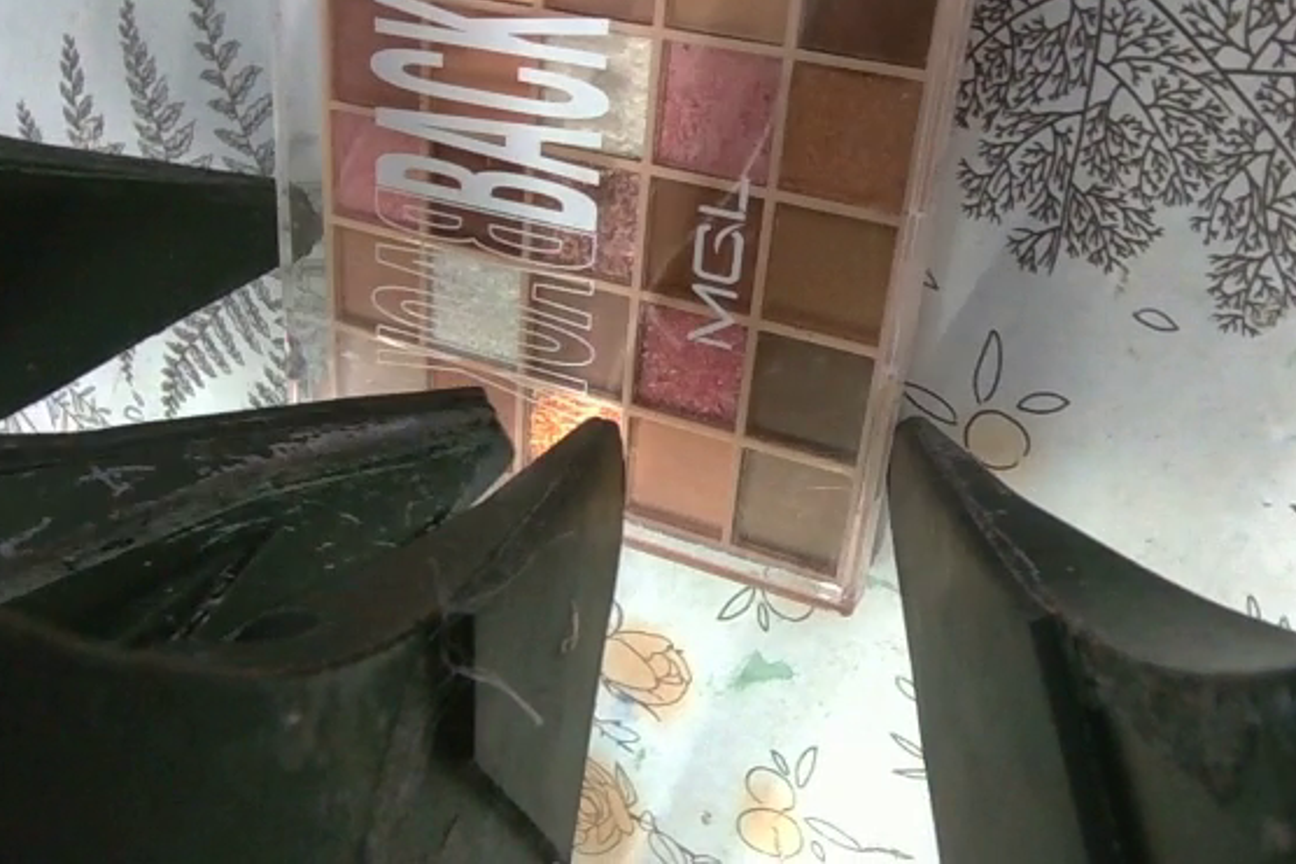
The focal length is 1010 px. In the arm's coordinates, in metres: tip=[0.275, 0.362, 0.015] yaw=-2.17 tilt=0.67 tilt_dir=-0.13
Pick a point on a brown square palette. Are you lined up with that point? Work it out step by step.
Brown square palette: at (616, 101)
Spot straight below the gripper: (760, 434)
Error right in the picture ≈ -0.021 m
Error up in the picture ≈ 0.049 m
Picture right, in the arm's axes = (cos(yaw), sin(yaw)) = (cos(-2.17), sin(-2.17)) = (-0.564, -0.826)
Picture up, in the arm's axes = (-sin(yaw), cos(yaw)) = (0.826, -0.564)
Move = error right × picture right + error up × picture up = -0.021 × (-0.564, -0.826) + 0.049 × (0.826, -0.564) = (0.052, -0.010) m
New position = tip + move = (0.275, 0.362) + (0.052, -0.010) = (0.327, 0.352) m
Distance to move = √(0.052² + (-0.010)²) = 0.053 m
Lined up (within 0.02 m)? 0.053 ≥ 0.02, so no
